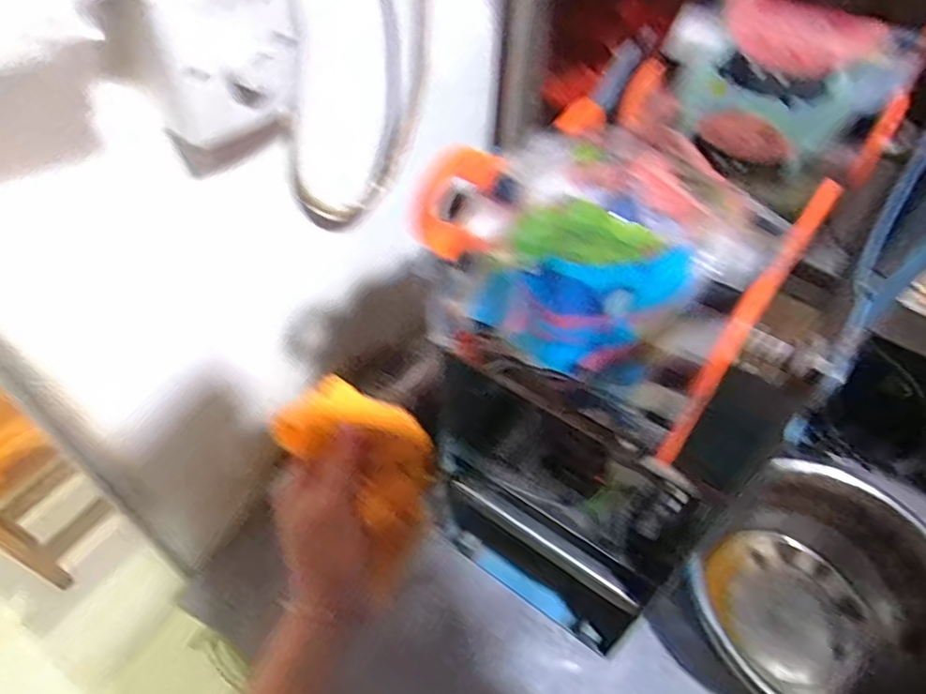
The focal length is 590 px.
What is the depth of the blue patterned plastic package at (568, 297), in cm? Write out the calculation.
Endpoints: (527, 212), (686, 303)
True size ~ 8.1 cm
Size in pixels = sqrt((686 - 527)**2 + (303 - 212)**2) = 183 px
Distance = focal length * true size / size in pixels = 590 * 8.1 / 183 = 26.1 cm
